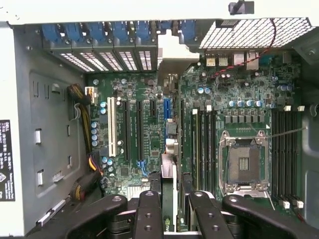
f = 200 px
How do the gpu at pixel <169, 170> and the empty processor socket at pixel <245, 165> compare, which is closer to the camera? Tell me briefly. Should be the gpu.
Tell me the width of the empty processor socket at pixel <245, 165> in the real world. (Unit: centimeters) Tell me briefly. That'd be about 4.8 centimetres.
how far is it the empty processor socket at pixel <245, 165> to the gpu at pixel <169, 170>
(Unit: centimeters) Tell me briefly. roughly 20.8 centimetres
